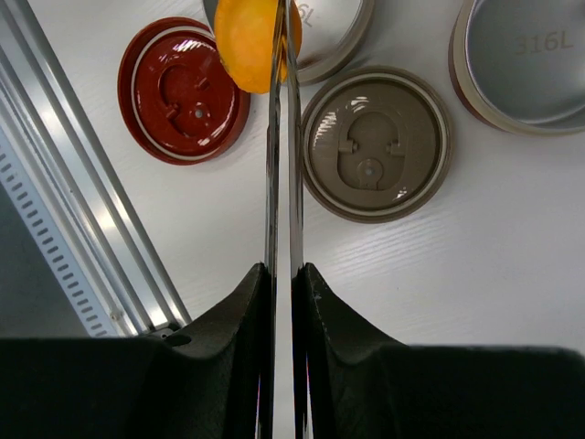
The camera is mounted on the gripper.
(1) To stop the red lid at (184, 107) from being pushed sideways into the grey lid at (377, 125), which side of the red lid at (184, 107) should a stopper go on, left or right, as the camera sees it?
Solution: right
(2) For someone standing in front of the camera and facing it, is the red lid at (184, 107) to their right or left?
Solution: right
